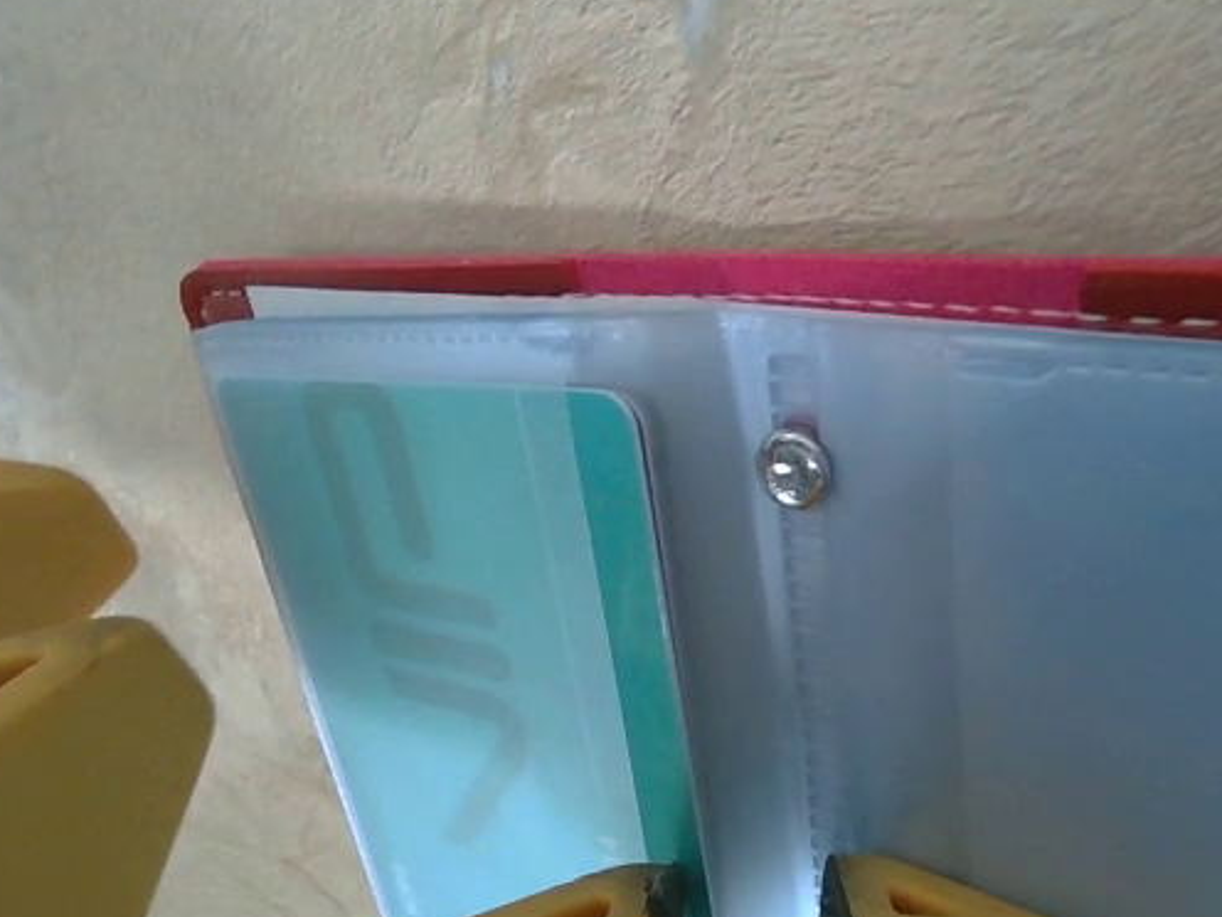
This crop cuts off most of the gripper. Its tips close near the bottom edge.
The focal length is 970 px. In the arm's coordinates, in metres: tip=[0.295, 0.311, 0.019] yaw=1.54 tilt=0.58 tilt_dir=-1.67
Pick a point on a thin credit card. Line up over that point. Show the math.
Thin credit card: pixel (459, 536)
Spot straight below the gripper: (752, 903)
Error right in the picture ≈ -0.030 m
Error up in the picture ≈ 0.034 m
Picture right, in the arm's axes = (cos(yaw), sin(yaw)) = (cos(1.54), sin(1.54)) = (0.031, 1.000)
Picture up, in the arm's axes = (-sin(yaw), cos(yaw)) = (-1.000, 0.031)
Move = error right × picture right + error up × picture up = -0.030 × (0.031, 1.000) + 0.034 × (-1.000, 0.031) = (-0.035, -0.029) m
Goal = tip + move = (0.295, 0.311) + (-0.035, -0.029) = (0.260, 0.282) m
Length of the move = √((-0.035)² + (-0.029)²) = 0.045 m
Already lined up (within 0.02 m)? 0.045 ≥ 0.02, so no
